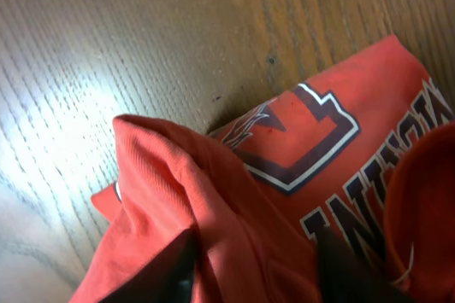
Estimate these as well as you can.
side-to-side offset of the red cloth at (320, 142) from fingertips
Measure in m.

0.032 m right

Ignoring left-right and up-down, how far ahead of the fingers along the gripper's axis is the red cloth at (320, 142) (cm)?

5.4 cm

